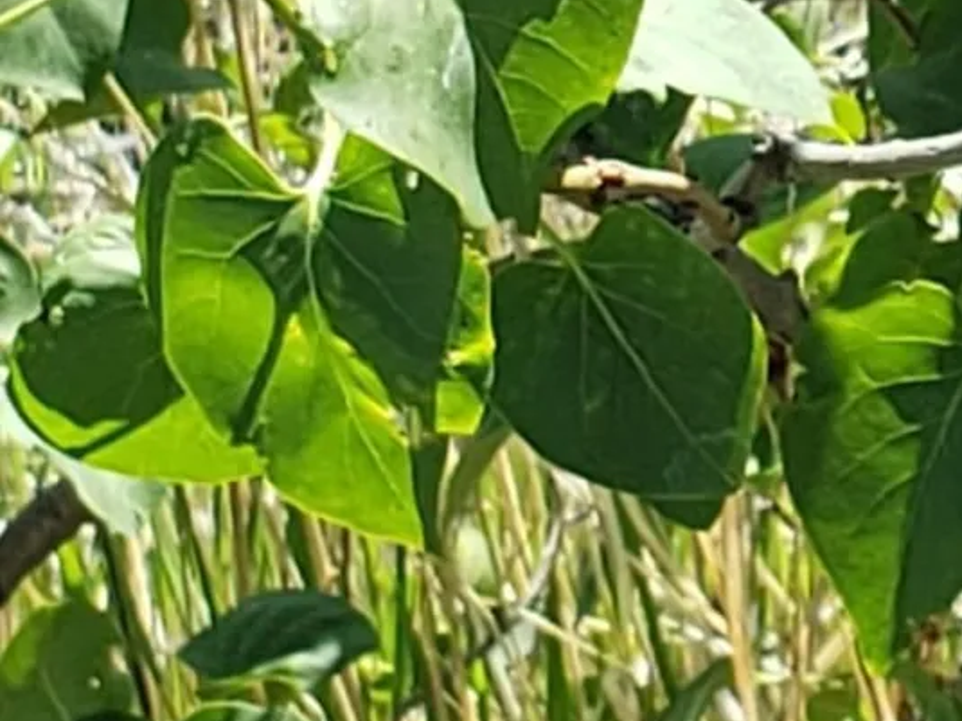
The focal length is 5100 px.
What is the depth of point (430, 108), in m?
0.61
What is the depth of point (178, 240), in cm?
63.6
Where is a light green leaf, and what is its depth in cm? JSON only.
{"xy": [313, 319], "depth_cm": 64.0}
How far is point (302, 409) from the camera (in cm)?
64.0
